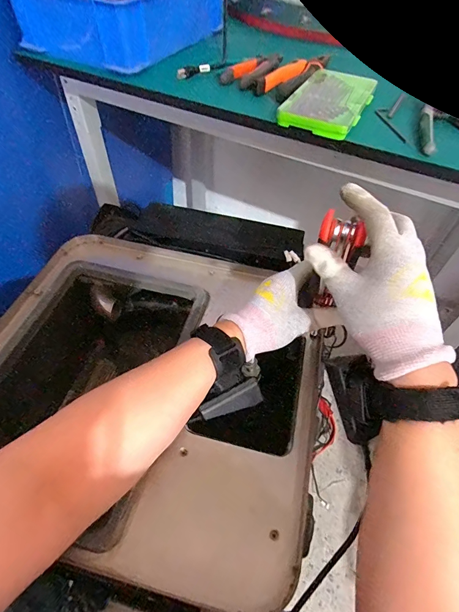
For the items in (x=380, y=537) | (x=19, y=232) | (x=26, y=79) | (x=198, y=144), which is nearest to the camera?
(x=380, y=537)

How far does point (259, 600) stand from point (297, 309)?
0.810ft

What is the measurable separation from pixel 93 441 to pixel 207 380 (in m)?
0.110

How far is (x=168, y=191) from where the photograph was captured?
134.1cm

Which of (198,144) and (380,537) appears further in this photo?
(198,144)

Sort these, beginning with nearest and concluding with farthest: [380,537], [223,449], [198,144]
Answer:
1. [380,537]
2. [223,449]
3. [198,144]

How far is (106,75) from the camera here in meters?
0.567

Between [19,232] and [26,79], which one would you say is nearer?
[26,79]

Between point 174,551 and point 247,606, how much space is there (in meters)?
0.070

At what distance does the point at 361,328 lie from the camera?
0.860 feet

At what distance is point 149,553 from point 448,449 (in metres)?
0.248

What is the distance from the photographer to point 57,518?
9.62 inches

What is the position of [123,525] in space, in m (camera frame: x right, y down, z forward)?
(-0.091, 0.190, 0.297)

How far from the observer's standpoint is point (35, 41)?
59.3 centimetres

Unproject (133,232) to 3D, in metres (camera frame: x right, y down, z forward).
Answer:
(-0.159, -0.122, 0.571)

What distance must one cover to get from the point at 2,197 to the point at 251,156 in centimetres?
86.9

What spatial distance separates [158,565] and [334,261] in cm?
29.1

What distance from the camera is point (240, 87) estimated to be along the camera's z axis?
54.0 cm

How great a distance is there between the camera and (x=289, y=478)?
32.4 cm

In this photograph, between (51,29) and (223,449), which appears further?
(51,29)

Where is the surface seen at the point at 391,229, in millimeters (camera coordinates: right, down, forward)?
(127, -60, 269)

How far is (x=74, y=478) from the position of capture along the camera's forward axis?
0.257 m

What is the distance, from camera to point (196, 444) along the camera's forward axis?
34.2 centimetres
